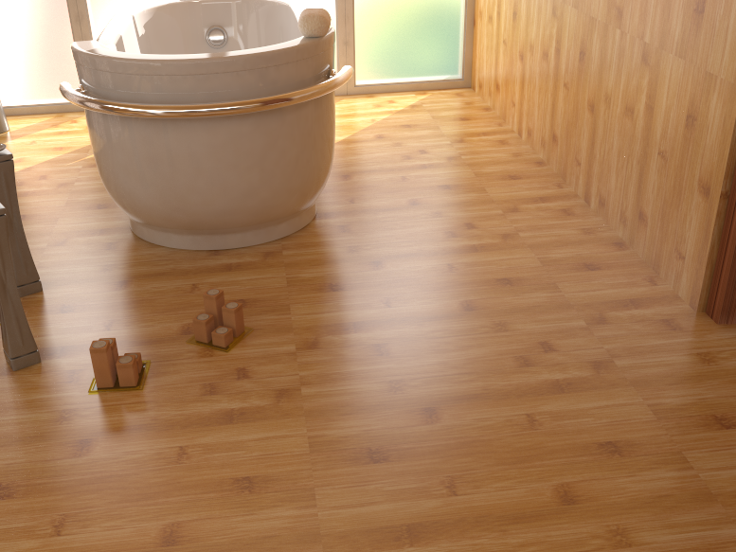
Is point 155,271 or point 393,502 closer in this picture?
point 393,502

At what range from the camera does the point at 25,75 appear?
440 centimetres

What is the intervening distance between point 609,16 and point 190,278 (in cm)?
167

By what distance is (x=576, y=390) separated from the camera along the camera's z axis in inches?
84.1

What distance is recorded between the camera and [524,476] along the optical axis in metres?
1.85

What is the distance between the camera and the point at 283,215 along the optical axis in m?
2.89

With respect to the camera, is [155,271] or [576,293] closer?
[576,293]

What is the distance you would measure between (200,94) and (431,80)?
95.9 inches

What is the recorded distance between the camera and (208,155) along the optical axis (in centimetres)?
260

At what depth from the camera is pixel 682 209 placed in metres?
2.52

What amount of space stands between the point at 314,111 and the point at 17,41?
7.85 feet

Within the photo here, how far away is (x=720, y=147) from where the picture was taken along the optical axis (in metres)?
2.29

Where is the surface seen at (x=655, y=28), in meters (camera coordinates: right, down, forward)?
(0.87, -0.75, 2.61)

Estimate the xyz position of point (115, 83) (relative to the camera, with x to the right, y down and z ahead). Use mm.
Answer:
(-766, -582, 2528)

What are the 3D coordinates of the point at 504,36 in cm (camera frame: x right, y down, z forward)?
(65, -114, 408)

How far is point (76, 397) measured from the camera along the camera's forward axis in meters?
2.13

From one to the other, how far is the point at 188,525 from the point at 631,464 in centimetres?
98

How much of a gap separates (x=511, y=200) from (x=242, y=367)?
1461mm

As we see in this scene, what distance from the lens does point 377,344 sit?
7.69ft

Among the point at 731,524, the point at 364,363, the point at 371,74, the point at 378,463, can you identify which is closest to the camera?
the point at 731,524

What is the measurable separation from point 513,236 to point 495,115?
1.45 meters

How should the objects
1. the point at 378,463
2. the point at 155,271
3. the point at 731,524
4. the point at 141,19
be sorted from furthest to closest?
1. the point at 141,19
2. the point at 155,271
3. the point at 378,463
4. the point at 731,524
